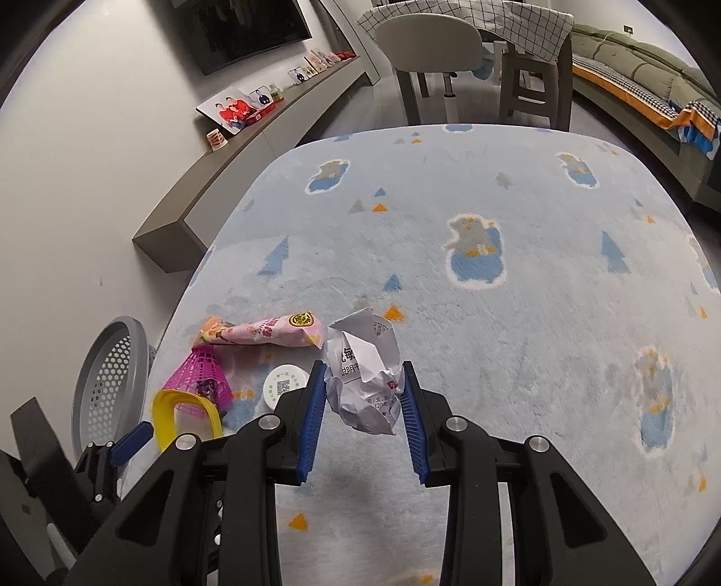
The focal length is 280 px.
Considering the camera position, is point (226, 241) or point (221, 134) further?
point (221, 134)

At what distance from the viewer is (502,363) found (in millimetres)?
171

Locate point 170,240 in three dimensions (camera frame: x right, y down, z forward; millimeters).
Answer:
(-575, -203, 667)

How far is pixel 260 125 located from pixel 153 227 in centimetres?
59.2

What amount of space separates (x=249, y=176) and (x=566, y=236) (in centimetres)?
96.7

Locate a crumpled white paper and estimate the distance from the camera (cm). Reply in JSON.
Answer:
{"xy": [365, 365], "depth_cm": 10.4}

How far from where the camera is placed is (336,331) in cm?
11.4

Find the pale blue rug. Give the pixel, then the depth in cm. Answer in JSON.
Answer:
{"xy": [541, 316], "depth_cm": 17.9}

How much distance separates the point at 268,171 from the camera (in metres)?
0.431

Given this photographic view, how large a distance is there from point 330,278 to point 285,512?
0.201 m

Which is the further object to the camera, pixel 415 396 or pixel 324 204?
pixel 324 204

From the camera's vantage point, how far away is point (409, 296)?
0.220 metres

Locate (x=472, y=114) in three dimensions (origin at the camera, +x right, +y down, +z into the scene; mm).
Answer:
(749, -1307, 1425)

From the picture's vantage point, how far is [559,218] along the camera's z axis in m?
0.220

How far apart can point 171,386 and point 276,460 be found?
0.180 m

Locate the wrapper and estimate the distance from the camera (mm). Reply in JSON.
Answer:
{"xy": [266, 336], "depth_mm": 202}

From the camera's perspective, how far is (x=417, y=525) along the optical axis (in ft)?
0.425

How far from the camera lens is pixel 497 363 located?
0.172 meters

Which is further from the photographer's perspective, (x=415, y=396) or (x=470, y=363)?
(x=470, y=363)

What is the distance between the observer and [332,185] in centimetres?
34.1
